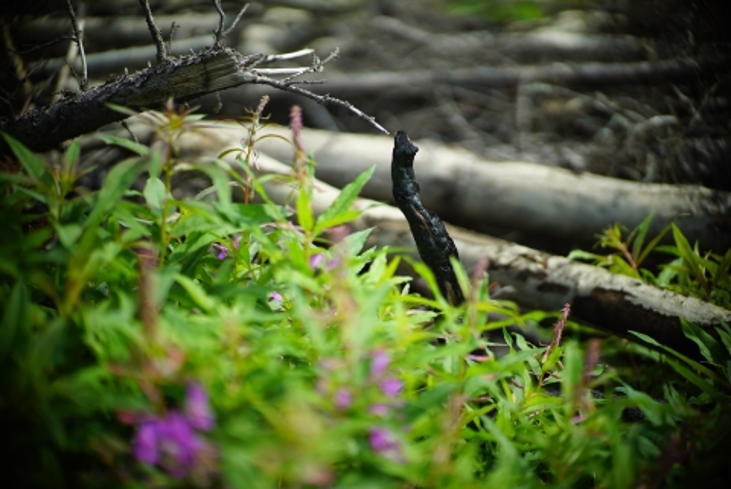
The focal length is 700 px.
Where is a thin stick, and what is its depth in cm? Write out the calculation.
Location: (314, 98)
Edge pixels: (252, 73), (389, 133)
Size in pixels = √((389 − 252)² + (133 − 73)²) = 150 px
Physical size ≈ 23.2 cm
Depth = focal length × physical size ÷ size in pixels = 700 × 23.2 ÷ 150 = 108.3 cm
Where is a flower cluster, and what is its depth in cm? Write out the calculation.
Location: (384, 409)
Edge pixels: (383, 351), (389, 459)
Size in pixels = √((389 − 383)² + (459 − 351)²) = 108 px
Physical size ≈ 10.9 cm
Depth = focal length × physical size ÷ size in pixels = 700 × 10.9 ÷ 108 = 70.6 cm
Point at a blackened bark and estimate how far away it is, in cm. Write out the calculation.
Location: (424, 220)
Edge pixels: (396, 133), (456, 303)
Size in pixels = √((456 − 396)² + (303 − 133)²) = 180 px
Physical size ≈ 27.9 cm
Depth = focal length × physical size ÷ size in pixels = 700 × 27.9 ÷ 180 = 108.5 cm
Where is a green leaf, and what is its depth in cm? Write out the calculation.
Location: (343, 203)
Edge pixels: (317, 233), (375, 166)
Size in pixels = √((375 − 317)² + (233 − 166)²) = 89 px
Physical size ≈ 11.2 cm
Depth = focal length × physical size ÷ size in pixels = 700 × 11.2 ÷ 89 = 88.1 cm
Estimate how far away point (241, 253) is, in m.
0.951
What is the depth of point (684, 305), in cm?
120.9
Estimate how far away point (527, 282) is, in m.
1.425
